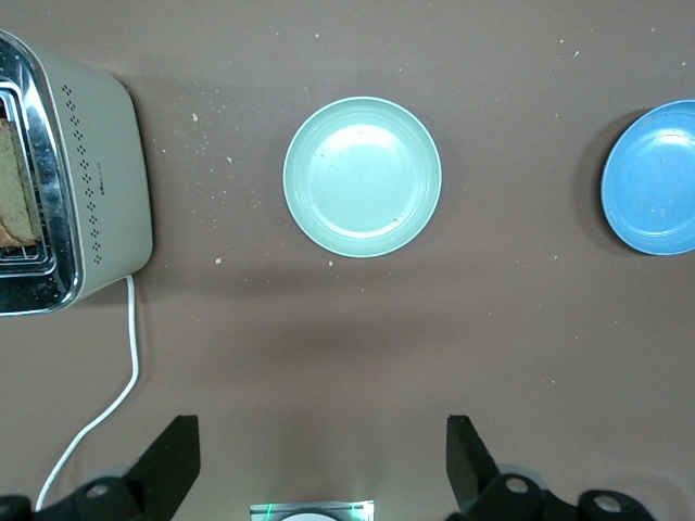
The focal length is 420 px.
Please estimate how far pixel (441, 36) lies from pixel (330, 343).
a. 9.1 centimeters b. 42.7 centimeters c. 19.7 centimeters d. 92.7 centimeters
b
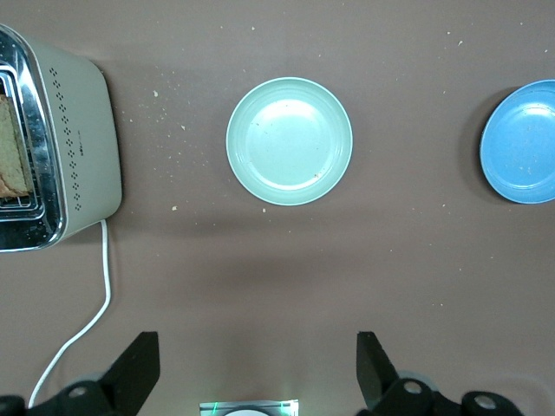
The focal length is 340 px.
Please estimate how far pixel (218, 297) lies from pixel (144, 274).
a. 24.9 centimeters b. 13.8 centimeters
b
